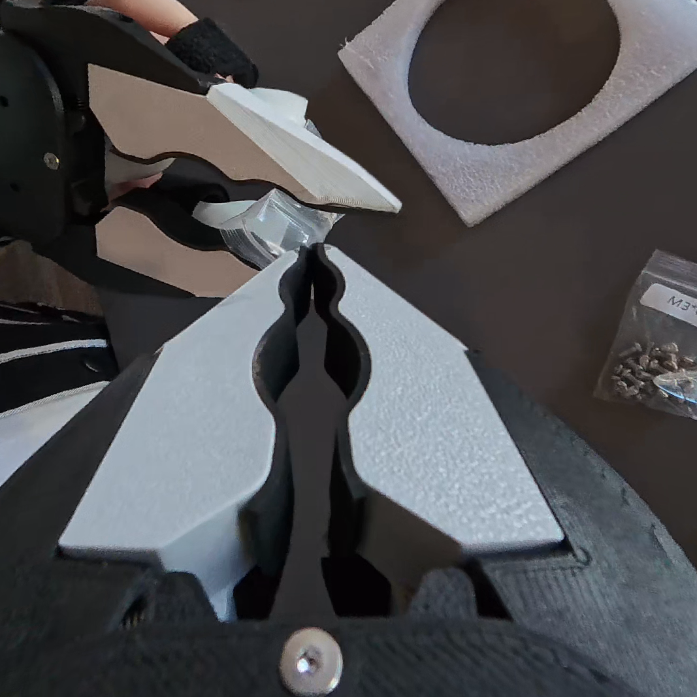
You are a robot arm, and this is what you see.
Between the white foam square at (377, 90) and the bag at (275, 222), which is nearer the lens? Reply in plain English. -> Pretty sure it's the bag.
Compute the depth of the spot at (255, 323) in camera coordinates. Reply in plain English. -> 10.2 cm from the camera.
Next, the distance between the bag at (275, 222) and the white foam square at (377, 90). Reply in plain English. -> That's roughly 13.1 cm.
depth of the spot at (413, 64)
Reply in plain English. -> It's roughly 25.1 cm from the lens.
What's the distance to the spot at (661, 132) from the camera position? Reply in plain English. -> 20.9 cm or so.
Pick the nearer of the spot at (389, 256) and the spot at (156, 261). Reply in plain English. -> The spot at (156, 261), I think.
